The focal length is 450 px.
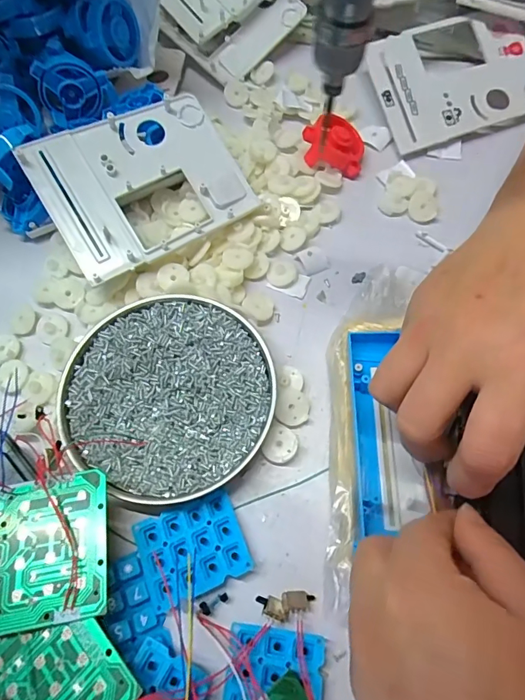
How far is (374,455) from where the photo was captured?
0.840 feet

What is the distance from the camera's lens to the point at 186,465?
0.27 meters

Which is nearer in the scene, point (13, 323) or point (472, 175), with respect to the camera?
point (13, 323)

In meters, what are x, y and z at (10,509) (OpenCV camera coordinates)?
(-0.136, 0.087, 0.240)

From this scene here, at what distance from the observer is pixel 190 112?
1.155 feet

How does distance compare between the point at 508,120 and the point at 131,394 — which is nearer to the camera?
the point at 131,394

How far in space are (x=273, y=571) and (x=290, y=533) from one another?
24mm

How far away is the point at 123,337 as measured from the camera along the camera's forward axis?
0.30 m

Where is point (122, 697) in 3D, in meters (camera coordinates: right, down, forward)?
(-0.061, 0.152, 0.192)

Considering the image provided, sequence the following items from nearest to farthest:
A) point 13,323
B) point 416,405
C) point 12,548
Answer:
point 416,405
point 12,548
point 13,323

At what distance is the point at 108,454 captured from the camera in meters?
0.28

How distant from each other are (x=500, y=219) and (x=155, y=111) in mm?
268

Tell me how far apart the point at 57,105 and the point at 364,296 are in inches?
11.61

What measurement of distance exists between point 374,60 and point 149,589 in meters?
0.46

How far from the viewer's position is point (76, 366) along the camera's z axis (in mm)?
295

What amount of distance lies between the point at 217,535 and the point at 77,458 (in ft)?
0.32

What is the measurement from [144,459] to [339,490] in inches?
4.74

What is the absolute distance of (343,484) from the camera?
9.97 inches

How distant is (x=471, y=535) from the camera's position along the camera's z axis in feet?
0.61

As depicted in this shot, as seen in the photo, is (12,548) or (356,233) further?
(356,233)

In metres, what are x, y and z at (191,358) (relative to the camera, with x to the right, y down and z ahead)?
(-0.048, 0.006, 0.301)

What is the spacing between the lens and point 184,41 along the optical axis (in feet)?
1.43

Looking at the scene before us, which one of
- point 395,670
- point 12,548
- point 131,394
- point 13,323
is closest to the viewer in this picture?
point 395,670
